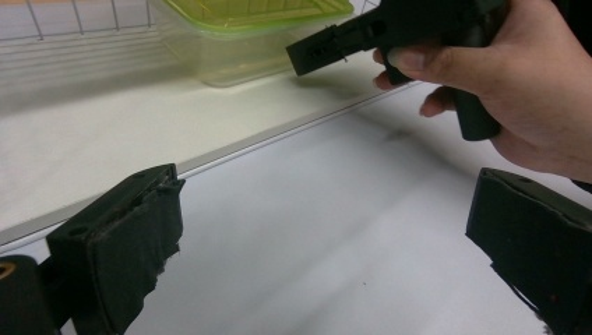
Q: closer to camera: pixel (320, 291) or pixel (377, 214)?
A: pixel (320, 291)
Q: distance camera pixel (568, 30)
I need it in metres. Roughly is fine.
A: 0.16 m
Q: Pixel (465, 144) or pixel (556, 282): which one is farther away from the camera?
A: pixel (465, 144)
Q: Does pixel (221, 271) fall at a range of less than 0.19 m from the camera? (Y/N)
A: Y
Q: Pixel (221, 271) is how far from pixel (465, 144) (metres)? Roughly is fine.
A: 0.23 m
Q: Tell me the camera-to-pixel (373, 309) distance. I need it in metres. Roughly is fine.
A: 0.15 m
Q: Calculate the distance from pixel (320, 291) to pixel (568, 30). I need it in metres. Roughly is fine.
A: 0.19 m
